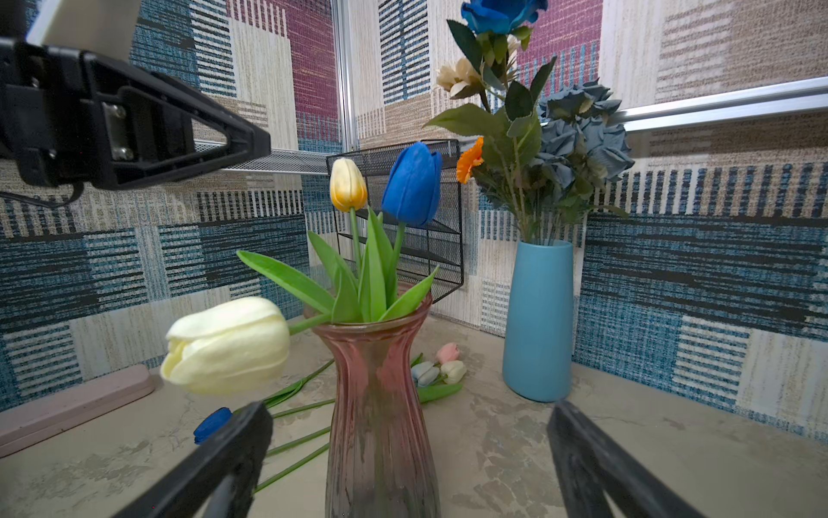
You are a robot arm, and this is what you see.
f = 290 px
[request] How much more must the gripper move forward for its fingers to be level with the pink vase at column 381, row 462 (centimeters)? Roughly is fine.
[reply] 7
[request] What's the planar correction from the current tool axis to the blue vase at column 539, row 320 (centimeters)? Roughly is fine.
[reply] right: 18, then down: 17
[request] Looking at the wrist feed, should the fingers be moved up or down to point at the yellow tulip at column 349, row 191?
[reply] up
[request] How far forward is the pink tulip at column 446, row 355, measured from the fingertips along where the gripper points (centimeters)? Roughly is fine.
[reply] 32
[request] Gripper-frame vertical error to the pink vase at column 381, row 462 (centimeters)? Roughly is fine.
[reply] down: 14
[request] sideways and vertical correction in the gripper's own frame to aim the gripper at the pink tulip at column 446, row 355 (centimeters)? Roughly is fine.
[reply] right: 7, then down: 28
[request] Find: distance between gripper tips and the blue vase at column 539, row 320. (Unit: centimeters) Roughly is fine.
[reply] 36
